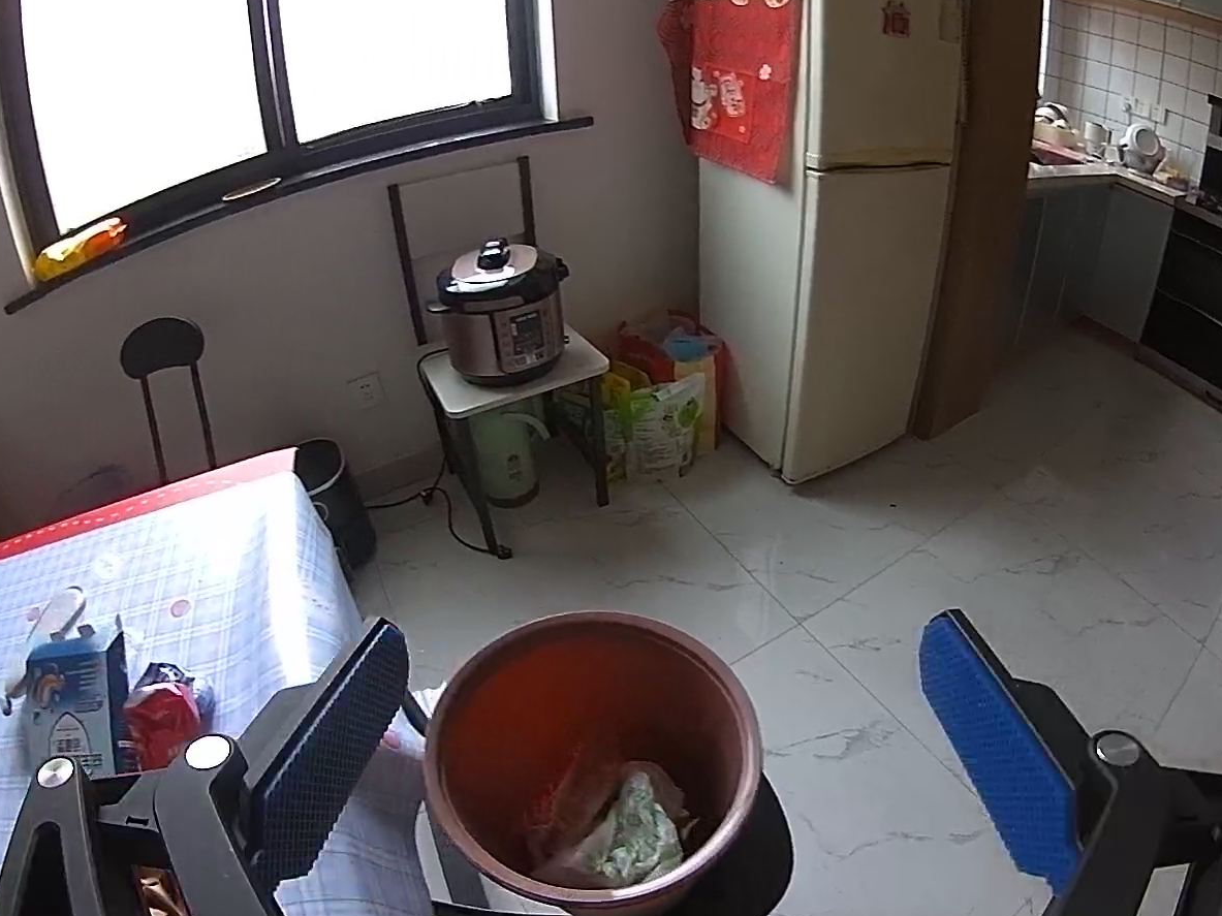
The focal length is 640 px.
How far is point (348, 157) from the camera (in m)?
1.341
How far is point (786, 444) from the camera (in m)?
1.665
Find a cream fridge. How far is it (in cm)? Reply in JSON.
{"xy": [815, 269], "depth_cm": 134.7}
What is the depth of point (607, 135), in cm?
156.7
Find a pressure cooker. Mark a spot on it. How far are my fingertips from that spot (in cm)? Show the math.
Where the fingertips would meet: pixel (664, 611), depth: about 12.9 cm
Pressure cooker: pixel (499, 291), depth: about 123.9 cm
Ahead = object depth - fingertip depth = 123.9 - 12.9 = 111.0 cm
Right of the fingertips: about -32.4 cm
Down from the fingertips: about -32.9 cm
Straight-line distance = sqrt(ahead^2 + right^2 + down^2) = sqrt(111.0^2 + (-32.4)^2 + (-32.9)^2) = 120.2 cm
